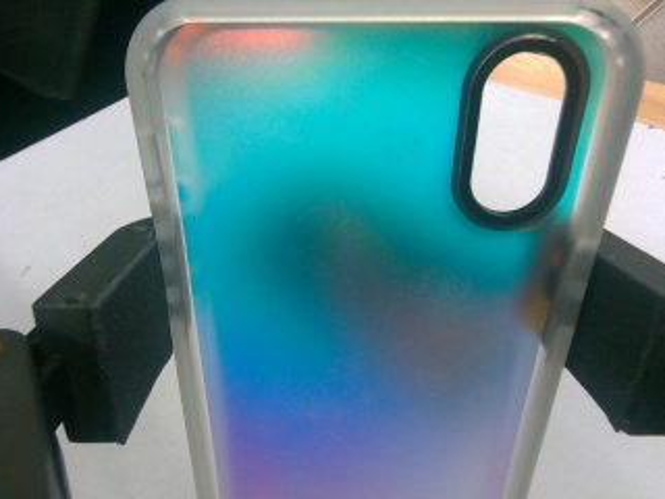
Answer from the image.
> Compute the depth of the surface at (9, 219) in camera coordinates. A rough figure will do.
I'd say 33 cm.
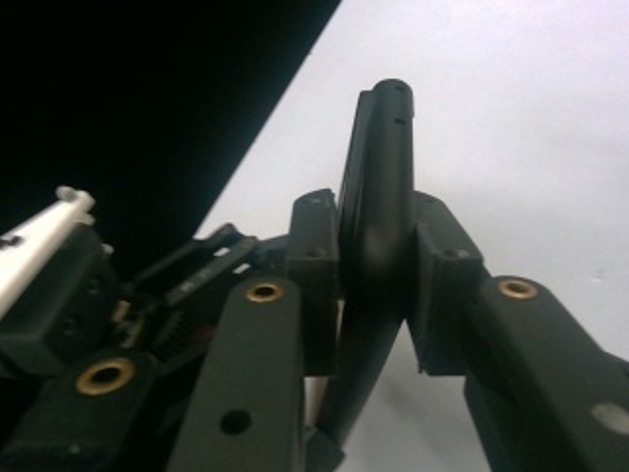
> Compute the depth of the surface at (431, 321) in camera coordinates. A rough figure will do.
I'd say 8 cm.
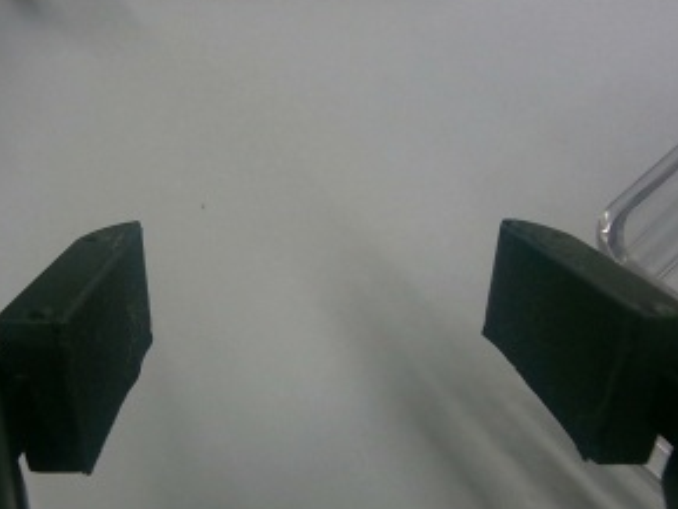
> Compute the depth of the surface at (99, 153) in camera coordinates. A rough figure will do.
I'd say 22 cm.
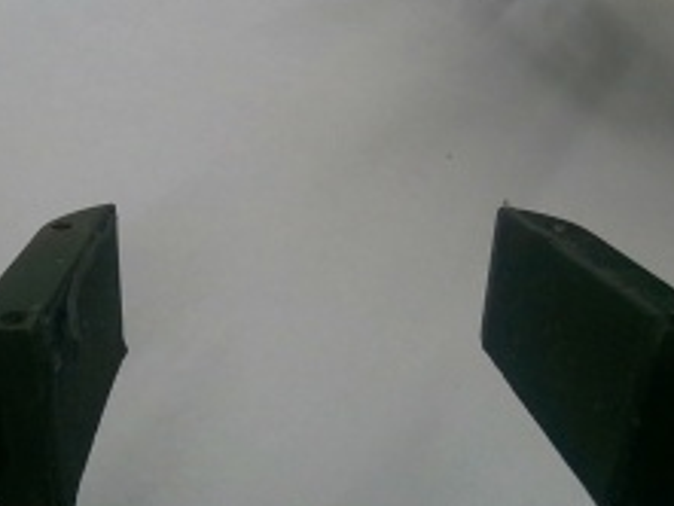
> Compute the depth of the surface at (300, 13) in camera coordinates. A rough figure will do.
I'd say 27 cm.
